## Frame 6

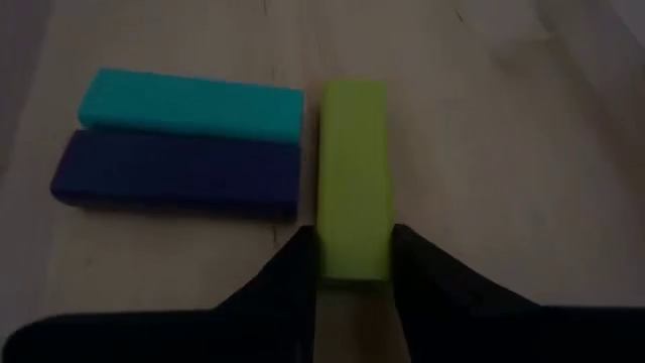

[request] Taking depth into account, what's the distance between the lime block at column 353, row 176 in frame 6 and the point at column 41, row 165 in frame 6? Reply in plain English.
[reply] It comes to 10.7 centimeters.
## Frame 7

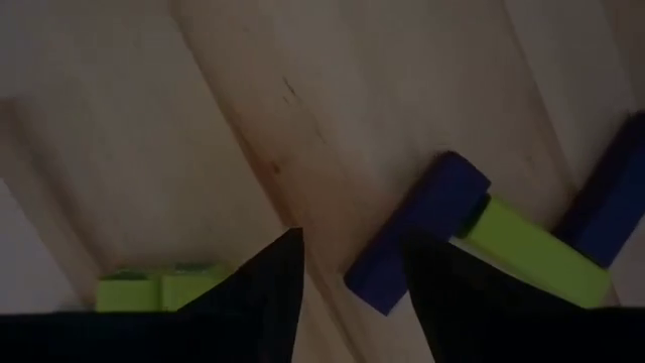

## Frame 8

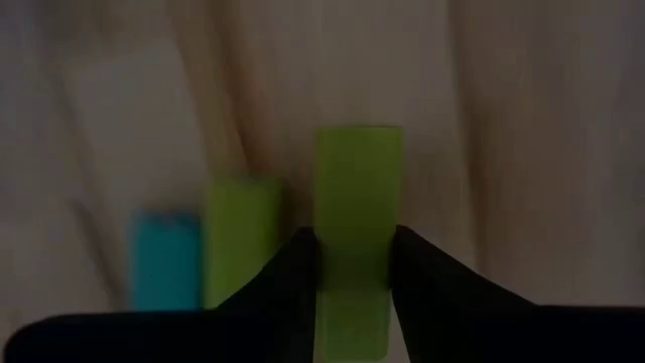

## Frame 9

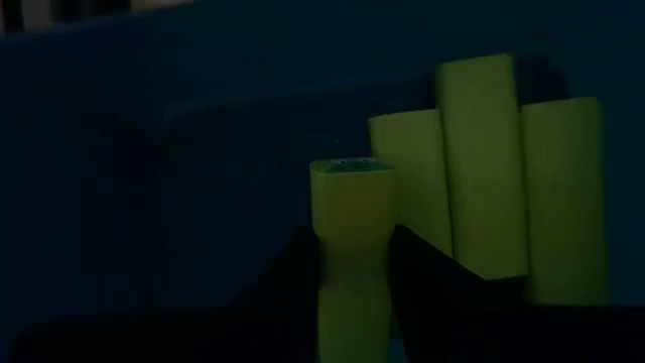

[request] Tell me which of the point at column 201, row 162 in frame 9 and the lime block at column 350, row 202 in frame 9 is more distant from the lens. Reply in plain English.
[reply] The point at column 201, row 162 in frame 9 is farther.
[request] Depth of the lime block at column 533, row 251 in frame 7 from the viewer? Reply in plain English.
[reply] Estimated at 14.8 centimeters.
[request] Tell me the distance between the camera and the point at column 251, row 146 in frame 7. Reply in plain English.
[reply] About 14.5 centimeters from the camera.
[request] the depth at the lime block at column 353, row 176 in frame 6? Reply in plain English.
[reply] The camera is 10.5 centimeters from the lime block at column 353, row 176 in frame 6.
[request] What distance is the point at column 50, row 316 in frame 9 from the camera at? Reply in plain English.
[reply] That's 8.7 centimeters.
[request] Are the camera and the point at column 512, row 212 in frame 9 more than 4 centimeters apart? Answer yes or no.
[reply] Yes
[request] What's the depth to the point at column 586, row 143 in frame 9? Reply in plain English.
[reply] The camera is 9.1 centimeters from the point at column 586, row 143 in frame 9.
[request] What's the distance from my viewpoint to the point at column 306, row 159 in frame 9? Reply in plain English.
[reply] Depth: 11.9 centimeters.
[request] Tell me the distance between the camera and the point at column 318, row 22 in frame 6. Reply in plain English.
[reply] About 15.3 centimeters from the camera.
